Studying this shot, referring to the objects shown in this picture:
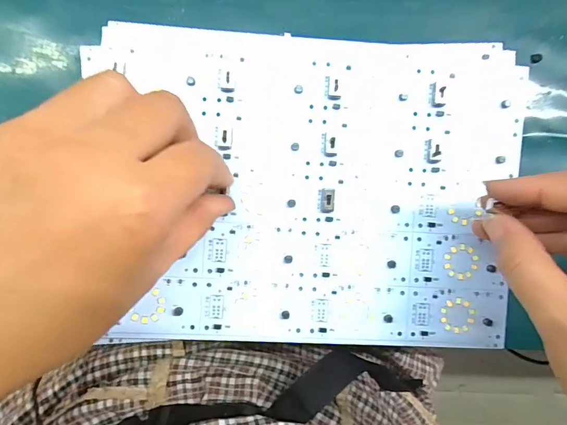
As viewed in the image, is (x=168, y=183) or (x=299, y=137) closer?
(x=168, y=183)

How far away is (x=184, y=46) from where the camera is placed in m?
0.222

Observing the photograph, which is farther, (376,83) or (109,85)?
(376,83)

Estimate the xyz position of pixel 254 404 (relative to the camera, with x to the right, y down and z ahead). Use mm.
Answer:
(-21, 139, 288)

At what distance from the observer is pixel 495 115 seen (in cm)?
23.1

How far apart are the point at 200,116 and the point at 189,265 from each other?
8.4cm

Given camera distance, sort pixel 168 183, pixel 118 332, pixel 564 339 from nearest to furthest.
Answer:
pixel 168 183 → pixel 564 339 → pixel 118 332

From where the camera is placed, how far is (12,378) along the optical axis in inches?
5.52

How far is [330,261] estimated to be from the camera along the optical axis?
230mm

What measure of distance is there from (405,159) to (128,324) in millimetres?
182

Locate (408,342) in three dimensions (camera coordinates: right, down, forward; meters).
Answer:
(0.074, 0.076, 0.234)

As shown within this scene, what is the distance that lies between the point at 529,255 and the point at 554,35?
212mm

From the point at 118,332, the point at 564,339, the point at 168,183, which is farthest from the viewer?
the point at 118,332

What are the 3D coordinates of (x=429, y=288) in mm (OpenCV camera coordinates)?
(86, 45, 234)

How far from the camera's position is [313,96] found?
225mm

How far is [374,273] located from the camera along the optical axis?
232mm

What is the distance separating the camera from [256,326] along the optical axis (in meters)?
0.228

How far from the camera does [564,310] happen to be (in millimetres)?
161

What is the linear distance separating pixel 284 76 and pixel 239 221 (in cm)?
8.5

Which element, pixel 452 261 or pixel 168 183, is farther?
pixel 452 261

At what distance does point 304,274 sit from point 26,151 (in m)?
0.148

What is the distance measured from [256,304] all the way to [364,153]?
0.350ft

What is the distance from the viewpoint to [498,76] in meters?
0.229
